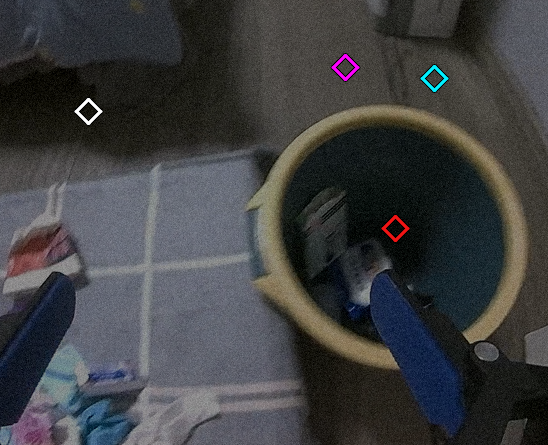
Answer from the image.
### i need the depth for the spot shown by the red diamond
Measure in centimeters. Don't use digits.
Fifty-two centimetres.

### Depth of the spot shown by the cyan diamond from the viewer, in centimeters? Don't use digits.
Seventy-six centimetres.

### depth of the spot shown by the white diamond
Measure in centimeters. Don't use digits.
Seventy-four centimetres.

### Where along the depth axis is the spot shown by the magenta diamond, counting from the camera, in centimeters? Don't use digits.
Seventy-eight centimetres.

